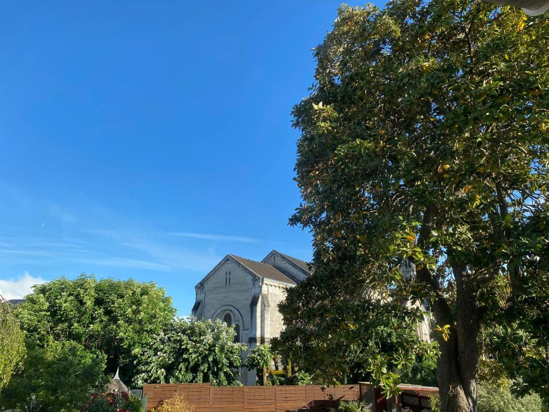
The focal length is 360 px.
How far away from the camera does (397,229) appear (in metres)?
7.11

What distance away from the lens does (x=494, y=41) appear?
7.61 meters

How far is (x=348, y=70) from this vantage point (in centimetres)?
984

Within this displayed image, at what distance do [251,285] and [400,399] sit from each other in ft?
59.8

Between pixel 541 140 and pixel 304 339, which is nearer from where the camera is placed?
pixel 541 140

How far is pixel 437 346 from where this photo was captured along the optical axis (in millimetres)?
7672

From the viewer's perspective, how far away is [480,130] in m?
8.67

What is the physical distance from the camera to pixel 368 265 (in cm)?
912

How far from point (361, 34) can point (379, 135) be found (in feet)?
10.9

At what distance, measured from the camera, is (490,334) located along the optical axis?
968cm

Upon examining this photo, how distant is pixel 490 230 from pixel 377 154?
3.38 m

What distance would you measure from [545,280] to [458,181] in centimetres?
272

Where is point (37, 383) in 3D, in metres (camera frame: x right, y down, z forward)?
(-7.56, 5.66, 11.45)

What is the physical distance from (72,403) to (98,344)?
1902cm

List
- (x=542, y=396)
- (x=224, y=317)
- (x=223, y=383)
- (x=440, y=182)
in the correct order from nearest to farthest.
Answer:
(x=542, y=396), (x=440, y=182), (x=223, y=383), (x=224, y=317)

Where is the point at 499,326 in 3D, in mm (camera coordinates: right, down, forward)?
(6362, 3412, 10117)

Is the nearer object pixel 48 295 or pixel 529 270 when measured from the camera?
pixel 529 270

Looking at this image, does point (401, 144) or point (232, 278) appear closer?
point (401, 144)

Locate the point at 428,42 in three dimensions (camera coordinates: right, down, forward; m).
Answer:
(4.14, -4.39, 9.63)

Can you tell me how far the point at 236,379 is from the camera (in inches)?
1086

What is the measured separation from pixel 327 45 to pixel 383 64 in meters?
2.76

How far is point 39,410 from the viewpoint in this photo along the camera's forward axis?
11.8m

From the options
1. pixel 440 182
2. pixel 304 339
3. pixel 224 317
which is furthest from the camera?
pixel 224 317
